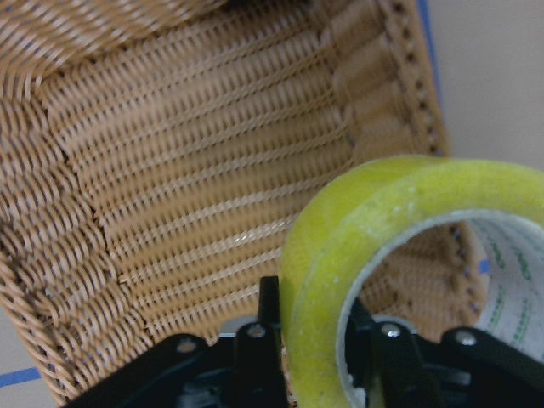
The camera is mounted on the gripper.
In terms of distance to the camera, between the surface at (198, 203) and the surface at (391, 28) the larger belongs to the surface at (198, 203).
In the comparison between the surface at (252, 277) and the surface at (276, 279), the closer to the camera is the surface at (276, 279).
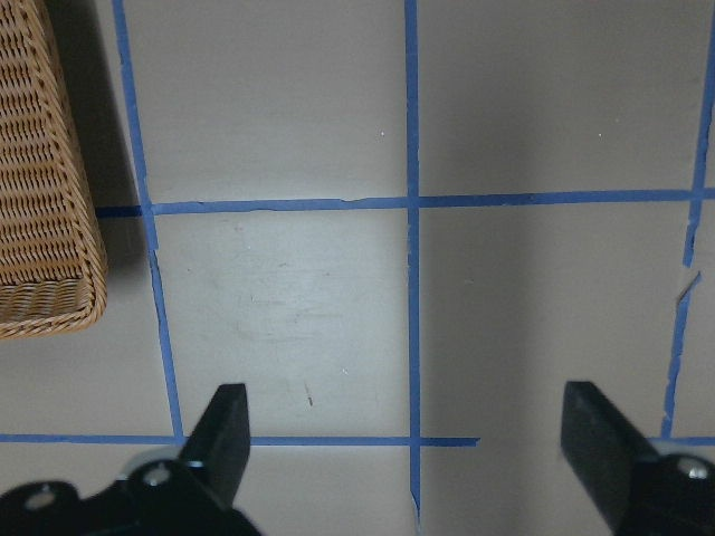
In the comparison between the surface at (432, 87) and the surface at (135, 417), the closer to the camera is the surface at (432, 87).
